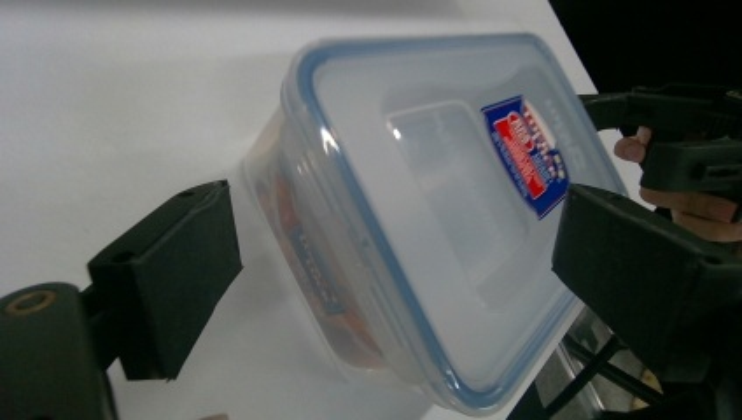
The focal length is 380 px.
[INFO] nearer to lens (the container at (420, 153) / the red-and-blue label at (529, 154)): container
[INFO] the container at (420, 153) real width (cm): 12
